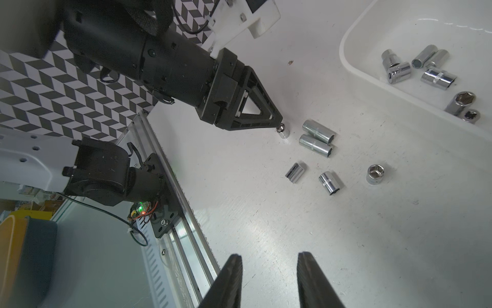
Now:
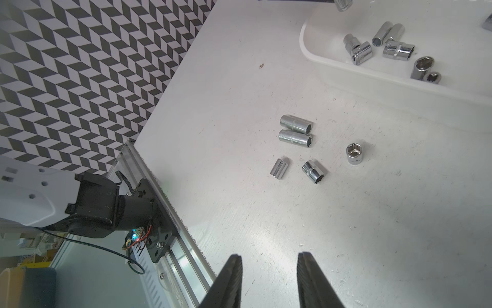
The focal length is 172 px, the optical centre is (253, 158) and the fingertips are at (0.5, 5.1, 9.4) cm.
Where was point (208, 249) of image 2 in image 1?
[212, 236]
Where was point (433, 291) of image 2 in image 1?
out of view
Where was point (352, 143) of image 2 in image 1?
[374, 163]
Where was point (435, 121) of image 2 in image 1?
[463, 159]
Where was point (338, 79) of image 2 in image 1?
[372, 96]
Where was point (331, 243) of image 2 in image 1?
[336, 255]
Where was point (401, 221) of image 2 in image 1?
[410, 249]
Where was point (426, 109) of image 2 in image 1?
[456, 146]
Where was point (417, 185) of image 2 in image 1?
[432, 218]
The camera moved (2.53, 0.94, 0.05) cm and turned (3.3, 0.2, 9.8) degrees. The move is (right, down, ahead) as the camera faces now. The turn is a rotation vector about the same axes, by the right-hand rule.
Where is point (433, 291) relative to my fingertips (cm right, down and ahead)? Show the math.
Same point in image 1: out of view, so can't triangulate
Depth by eye ≈ 14.6 cm
Right of the camera ≈ 15.4 cm
Down from the camera ≈ 10.6 cm
From the fingertips = (right, down, depth) − fingertips = (15.4, 10.6, 14.6) − (0.5, 5.1, 9.4) = (14.9, 5.5, 5.2) cm
If I closed now, would that point be between the fingertips? no
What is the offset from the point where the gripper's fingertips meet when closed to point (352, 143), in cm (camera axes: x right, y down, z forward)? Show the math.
Same point in image 1: (374, 163)
Lens distortion: small
Without the rotation = (374, 163) rotated by (-3.3, -0.2, -9.8) degrees = (373, 152)
Parallax in x = 373 − 352 = 21 px
Pixels from centre = 373 − 253 = 120 px
Depth = (focal length × move right − pixels from centre × move ahead) / parallax = (172 × 2.53 − 120 × 0.05) / 21 = (435.16 − 6) / 21 = 429.16 / 21 = 20.4 cm
Right of the camera = (x − centre x) × depth / focal length = (352 − 253) × 20.4 / 172 = 11.7 cm
Down from the camera = (y − centre y) × depth / focal length = (143 − 158) × 20.4 / 172 = -1.8 cm
From the fingertips = (right, down, depth) − fingertips = (11.7, -1.8, 20.4) − (0.5, 5.1, 9.4) = (11.2, -6.9, 11.0) cm
If I closed now, would that point be between the fingertips? no
